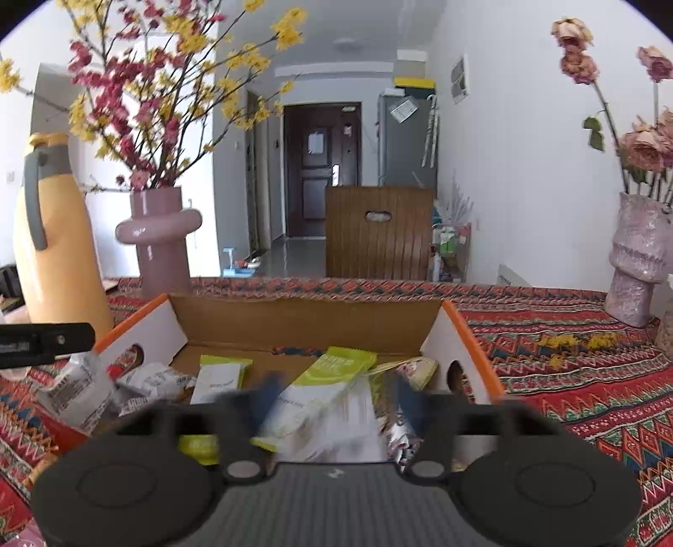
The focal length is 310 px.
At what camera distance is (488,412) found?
7.7cm

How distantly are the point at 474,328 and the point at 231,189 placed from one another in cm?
297.0

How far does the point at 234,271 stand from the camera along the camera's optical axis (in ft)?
9.49

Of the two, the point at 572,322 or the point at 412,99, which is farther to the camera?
the point at 412,99

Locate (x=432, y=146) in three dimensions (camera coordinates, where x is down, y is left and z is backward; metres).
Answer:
(-1.473, -0.891, -2.579)

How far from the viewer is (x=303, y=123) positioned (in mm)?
4010

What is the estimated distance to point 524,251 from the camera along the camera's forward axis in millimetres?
1125

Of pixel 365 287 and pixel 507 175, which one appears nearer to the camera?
pixel 365 287

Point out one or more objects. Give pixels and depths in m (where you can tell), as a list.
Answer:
- cardboard box (307, 324): 0.337 m
- white packet (336, 421)

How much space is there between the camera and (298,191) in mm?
4455

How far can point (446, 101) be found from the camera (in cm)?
211.1

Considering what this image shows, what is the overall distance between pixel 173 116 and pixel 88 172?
3.50 meters

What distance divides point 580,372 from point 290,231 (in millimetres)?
4623

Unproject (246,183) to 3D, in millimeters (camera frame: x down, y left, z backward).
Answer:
(-1332, 1006, -3185)

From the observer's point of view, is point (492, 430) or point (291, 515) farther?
point (492, 430)

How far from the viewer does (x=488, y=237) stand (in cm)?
152.6

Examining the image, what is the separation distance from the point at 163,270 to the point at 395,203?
844 mm

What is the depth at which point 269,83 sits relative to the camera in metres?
3.32
